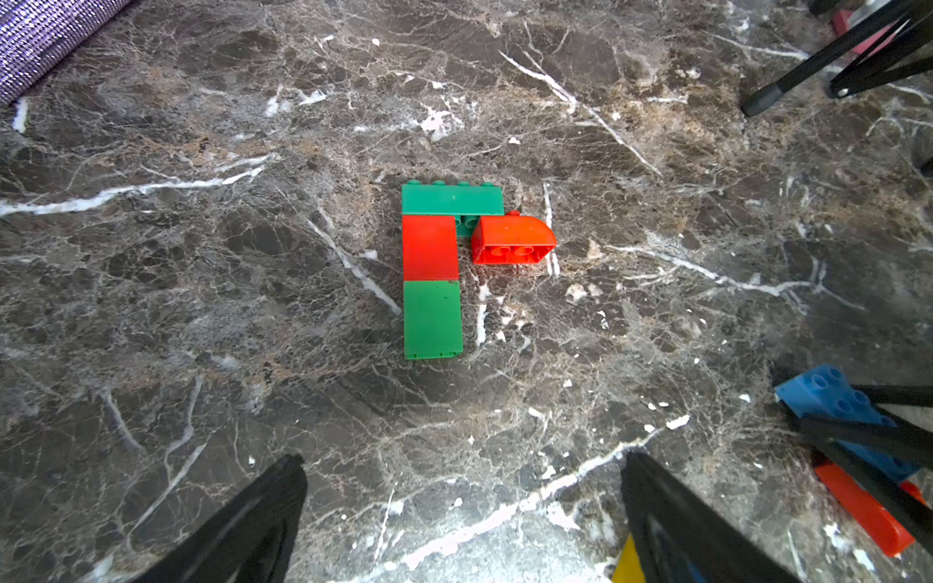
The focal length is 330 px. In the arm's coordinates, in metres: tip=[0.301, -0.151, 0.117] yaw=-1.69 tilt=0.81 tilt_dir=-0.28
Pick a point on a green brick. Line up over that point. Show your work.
Green brick: at (432, 298)
Going straight down, the gripper lands at: (429, 435)
Gap right in the picture ≈ -0.003 m
Gap up in the picture ≈ 0.068 m
Picture right, in the arm's axes = (cos(yaw), sin(yaw)) = (cos(-1.69), sin(-1.69)) = (-0.119, -0.993)
Picture up, in the arm's axes = (-sin(yaw), cos(yaw)) = (0.993, -0.119)
Move = gap right × picture right + gap up × picture up = -0.003 × (-0.119, -0.993) + 0.068 × (0.993, -0.119) = (0.068, -0.005) m
Target = tip + move = (0.301, -0.151) + (0.068, -0.005) = (0.369, -0.156) m
Length of the move = √(0.068² + (-0.005)²) = 0.068 m
Already lined up (within 0.02 m)? 0.068 ≥ 0.02, so no
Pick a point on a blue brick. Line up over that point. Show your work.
Blue brick: at (818, 393)
Going straight down, the gripper lands at: (429, 435)
Gap right in the picture ≈ 0.252 m
Gap up in the picture ≈ 0.022 m
Picture right, in the arm's axes = (cos(yaw), sin(yaw)) = (cos(-1.69), sin(-1.69)) = (-0.119, -0.993)
Picture up, in the arm's axes = (-sin(yaw), cos(yaw)) = (0.993, -0.119)
Move = gap right × picture right + gap up × picture up = 0.252 × (-0.119, -0.993) + 0.022 × (0.993, -0.119) = (-0.008, -0.253) m
Target = tip + move = (0.301, -0.151) + (-0.008, -0.253) = (0.293, -0.404) m
Length of the move = √((-0.008)² + (-0.253)²) = 0.253 m
Already lined up (within 0.02 m)? 0.253 ≥ 0.02, so no
